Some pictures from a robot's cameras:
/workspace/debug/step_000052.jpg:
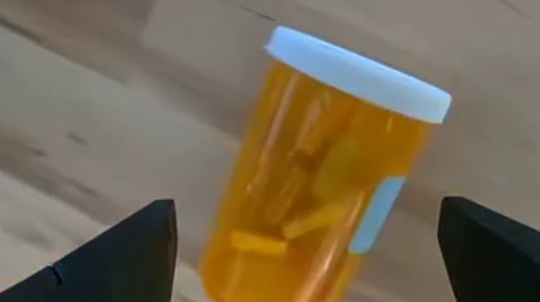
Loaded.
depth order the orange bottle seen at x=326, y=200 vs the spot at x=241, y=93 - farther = the spot at x=241, y=93
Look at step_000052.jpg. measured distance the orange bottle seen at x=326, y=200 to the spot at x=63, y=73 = 4 inches
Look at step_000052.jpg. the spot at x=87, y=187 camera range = 6 inches
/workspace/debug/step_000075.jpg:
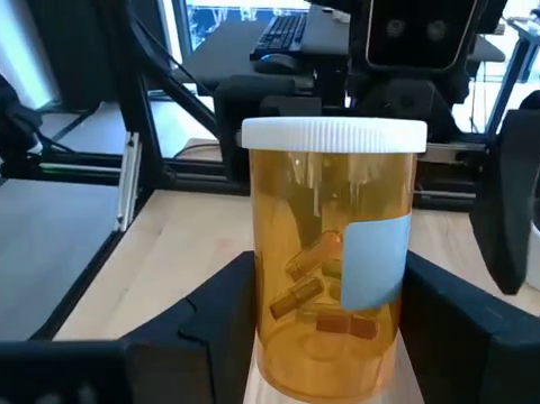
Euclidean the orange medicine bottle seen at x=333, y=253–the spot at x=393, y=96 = 4 inches
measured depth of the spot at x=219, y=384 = 3 inches
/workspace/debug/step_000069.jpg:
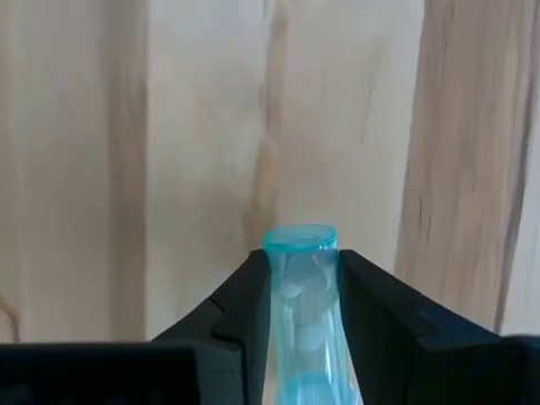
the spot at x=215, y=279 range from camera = 5 inches
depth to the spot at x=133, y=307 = 5 inches
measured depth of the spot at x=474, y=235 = 5 inches
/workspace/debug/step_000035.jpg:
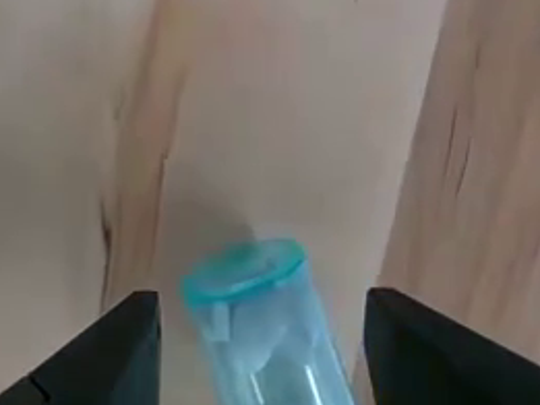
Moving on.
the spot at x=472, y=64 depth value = 5 inches
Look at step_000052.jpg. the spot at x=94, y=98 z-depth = 6 inches
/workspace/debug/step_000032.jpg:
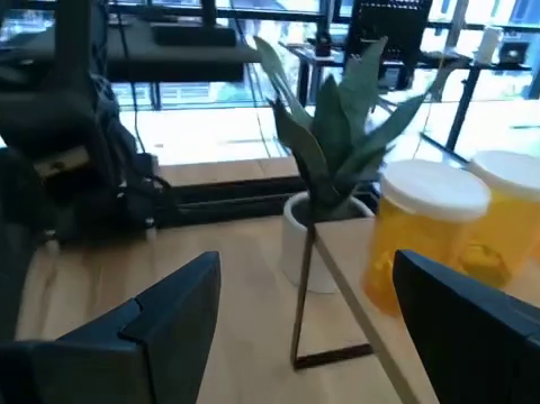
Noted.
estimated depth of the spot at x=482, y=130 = 135 inches
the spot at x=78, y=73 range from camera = 14 inches
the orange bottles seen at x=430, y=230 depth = 6 inches
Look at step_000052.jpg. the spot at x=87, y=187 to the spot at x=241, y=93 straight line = 2 inches
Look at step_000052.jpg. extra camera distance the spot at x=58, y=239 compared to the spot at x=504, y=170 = 1 inch
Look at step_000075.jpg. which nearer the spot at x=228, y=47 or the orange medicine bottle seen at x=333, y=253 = the orange medicine bottle seen at x=333, y=253
